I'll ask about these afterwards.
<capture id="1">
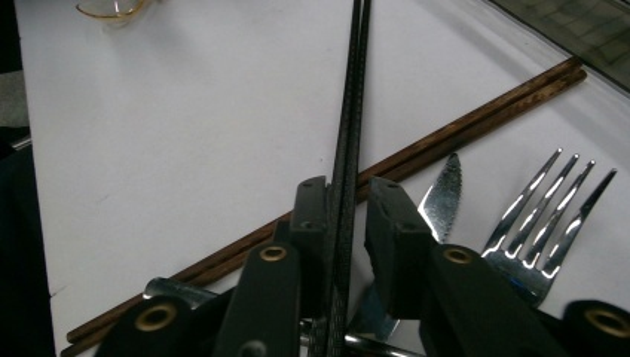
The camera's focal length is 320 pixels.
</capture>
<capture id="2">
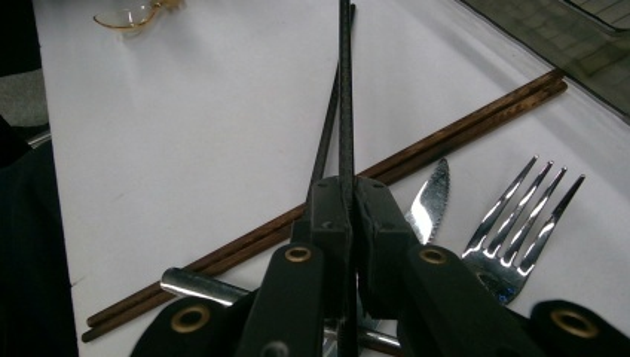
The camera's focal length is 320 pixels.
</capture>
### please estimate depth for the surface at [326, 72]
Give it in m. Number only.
0.193

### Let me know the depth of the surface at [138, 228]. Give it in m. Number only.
0.160

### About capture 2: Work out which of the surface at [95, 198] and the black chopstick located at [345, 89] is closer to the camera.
black chopstick located at [345, 89]

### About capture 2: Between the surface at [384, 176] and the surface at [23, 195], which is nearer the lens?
surface at [384, 176]

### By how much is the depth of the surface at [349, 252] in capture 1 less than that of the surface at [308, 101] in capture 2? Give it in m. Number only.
0.079

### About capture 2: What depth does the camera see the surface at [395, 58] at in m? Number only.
0.190

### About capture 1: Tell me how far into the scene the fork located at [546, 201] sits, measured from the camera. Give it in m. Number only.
0.127

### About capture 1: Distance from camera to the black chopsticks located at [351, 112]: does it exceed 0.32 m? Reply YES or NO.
NO

